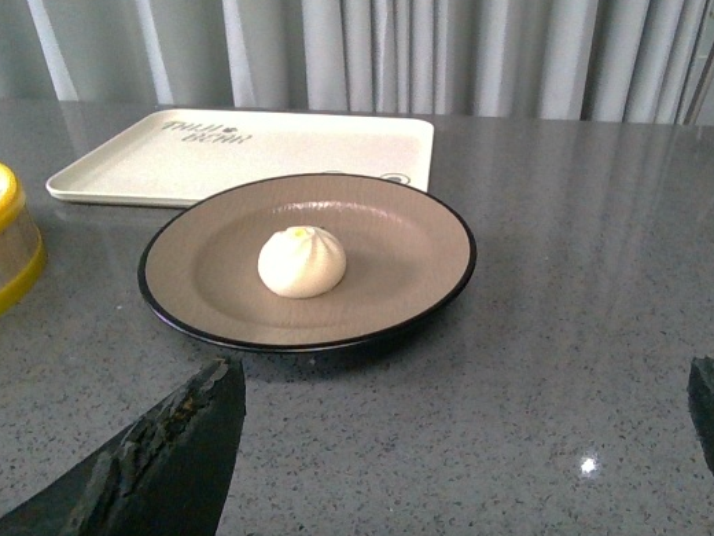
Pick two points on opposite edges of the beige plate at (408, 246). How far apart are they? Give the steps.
Physical span ≈ 21.1 cm
Edges: (140, 263), (474, 263)
Span in pixels = 474 − 140 = 334 px
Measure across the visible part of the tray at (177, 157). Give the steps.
Physical span ≈ 37.9 cm
Edges: (81, 158), (430, 158)
Span in pixels = 430 − 81 = 349 px
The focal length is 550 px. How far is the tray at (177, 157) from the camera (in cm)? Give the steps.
Depth = focal length × physical span ÷ span in pixels = 550 × 37.9 ÷ 349 = 59.7 cm
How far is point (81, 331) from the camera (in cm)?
35.9
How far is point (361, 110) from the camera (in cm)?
78.5
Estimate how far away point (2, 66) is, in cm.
80.5
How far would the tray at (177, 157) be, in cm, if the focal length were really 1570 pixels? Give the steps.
Depth = focal length × physical span ÷ span in pixels = 1570 × 37.9 ÷ 349 = 170.5 cm
